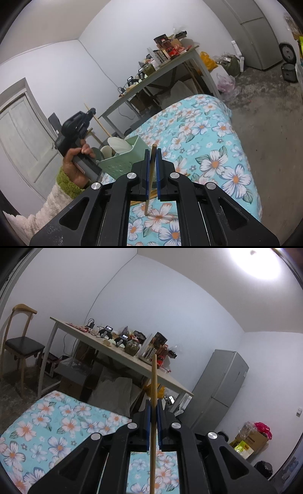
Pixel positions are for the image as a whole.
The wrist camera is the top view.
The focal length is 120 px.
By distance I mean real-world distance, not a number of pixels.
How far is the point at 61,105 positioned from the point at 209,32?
255.0 cm

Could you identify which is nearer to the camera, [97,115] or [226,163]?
[226,163]

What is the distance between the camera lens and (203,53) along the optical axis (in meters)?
1.394

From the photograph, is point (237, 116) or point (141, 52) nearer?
point (237, 116)

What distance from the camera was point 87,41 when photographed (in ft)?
5.884

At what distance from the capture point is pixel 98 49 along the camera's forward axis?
1888 mm

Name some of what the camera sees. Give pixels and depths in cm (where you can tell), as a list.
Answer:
- shorter brown chopstick (150, 177)
- fuzzy green sleeve (66, 182)
- pale green basket (120, 160): 24.8 cm
- white spoon (119, 146): 24.5 cm
- flowered blue cloth (204, 136): 29.8 cm

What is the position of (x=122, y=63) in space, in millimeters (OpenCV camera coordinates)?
(-641, -1196, 1991)

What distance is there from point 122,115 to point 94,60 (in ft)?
4.770

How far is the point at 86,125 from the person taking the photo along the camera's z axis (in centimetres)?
30.8

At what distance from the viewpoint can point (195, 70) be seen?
147.1 cm

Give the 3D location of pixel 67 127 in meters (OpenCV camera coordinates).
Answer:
(-0.194, 0.007, 0.206)

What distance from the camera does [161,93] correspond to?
6.014ft

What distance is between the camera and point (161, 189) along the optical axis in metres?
0.071

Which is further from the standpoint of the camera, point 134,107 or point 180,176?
point 134,107

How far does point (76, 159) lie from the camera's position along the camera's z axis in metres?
0.211

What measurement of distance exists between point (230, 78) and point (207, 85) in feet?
1.184

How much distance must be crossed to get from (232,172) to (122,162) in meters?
0.236
